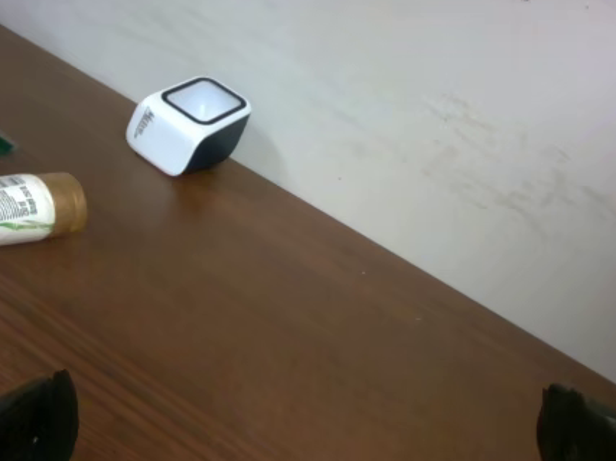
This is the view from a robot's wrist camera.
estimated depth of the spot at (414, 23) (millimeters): 539
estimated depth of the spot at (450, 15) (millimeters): 527
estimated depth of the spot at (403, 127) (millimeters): 583
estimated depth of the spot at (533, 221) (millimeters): 584
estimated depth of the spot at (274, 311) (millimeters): 412
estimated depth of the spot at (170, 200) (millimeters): 485
